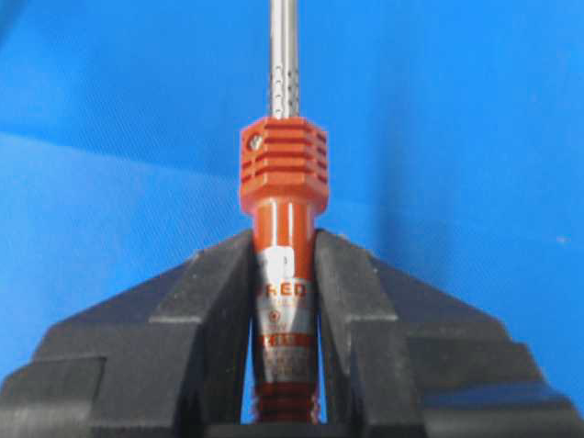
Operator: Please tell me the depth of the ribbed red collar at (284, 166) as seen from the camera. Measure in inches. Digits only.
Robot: 5.8
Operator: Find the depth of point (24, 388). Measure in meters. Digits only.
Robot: 0.069
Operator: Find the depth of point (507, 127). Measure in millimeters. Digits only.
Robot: 229
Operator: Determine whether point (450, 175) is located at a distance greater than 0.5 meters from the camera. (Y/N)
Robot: N
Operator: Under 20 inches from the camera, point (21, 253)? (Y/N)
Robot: Y
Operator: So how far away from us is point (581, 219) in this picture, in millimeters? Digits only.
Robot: 212
